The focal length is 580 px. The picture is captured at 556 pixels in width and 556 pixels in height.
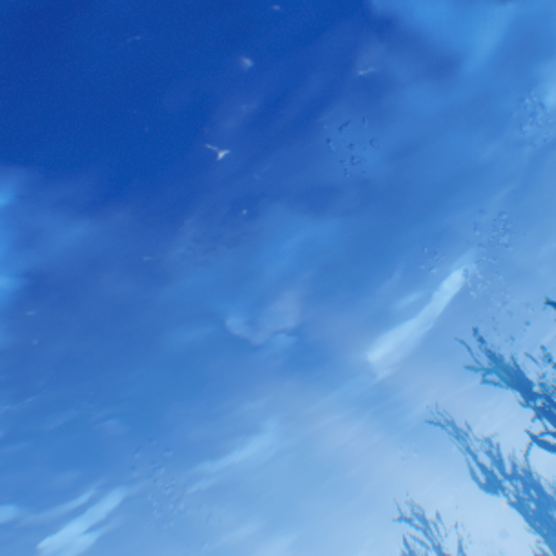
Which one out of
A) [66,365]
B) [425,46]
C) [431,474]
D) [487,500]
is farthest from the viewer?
[487,500]

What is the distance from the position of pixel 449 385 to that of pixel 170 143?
62.4 feet

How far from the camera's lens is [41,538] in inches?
651

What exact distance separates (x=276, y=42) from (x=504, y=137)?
7.12m

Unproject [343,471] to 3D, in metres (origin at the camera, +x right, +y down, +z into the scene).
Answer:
(2.89, 7.83, 25.39)

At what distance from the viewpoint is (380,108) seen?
10484 mm

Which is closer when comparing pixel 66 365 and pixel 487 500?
pixel 66 365

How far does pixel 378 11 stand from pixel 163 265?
19.1ft

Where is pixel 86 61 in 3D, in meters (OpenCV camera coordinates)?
(-2.38, -2.77, 7.60)

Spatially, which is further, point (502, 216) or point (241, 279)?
point (502, 216)

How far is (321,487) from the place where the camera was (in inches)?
1001

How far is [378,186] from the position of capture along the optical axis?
12252 mm

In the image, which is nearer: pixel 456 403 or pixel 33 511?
pixel 33 511

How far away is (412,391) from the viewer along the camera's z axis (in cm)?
2273

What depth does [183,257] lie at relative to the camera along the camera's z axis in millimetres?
11193

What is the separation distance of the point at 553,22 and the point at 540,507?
9.92 metres

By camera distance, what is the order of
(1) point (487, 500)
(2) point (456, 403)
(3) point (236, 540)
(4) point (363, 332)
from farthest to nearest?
(1) point (487, 500)
(2) point (456, 403)
(3) point (236, 540)
(4) point (363, 332)

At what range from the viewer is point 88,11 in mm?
7138

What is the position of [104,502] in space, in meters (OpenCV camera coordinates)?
(-4.16, 5.50, 16.80)

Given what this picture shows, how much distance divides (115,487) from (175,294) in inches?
275

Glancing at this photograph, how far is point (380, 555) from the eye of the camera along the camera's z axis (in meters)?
43.6

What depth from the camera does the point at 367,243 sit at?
44.9 feet

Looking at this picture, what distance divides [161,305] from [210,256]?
1.37 meters
